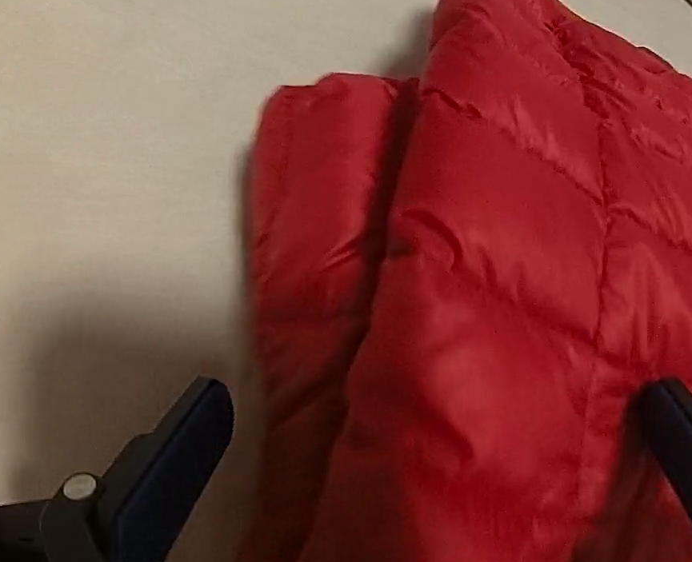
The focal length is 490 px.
**What's farther from the viewpoint: the point at (19, 214) or the point at (369, 53)?**
The point at (369, 53).

**At which pixel can you see the red quilted puffer jacket, and how far away, in cm?**
(546, 281), 8.9 centimetres

**Looking at this photo, what's the depth of the point at (378, 504)?**
About 7.6 centimetres.

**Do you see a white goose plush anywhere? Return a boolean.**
False

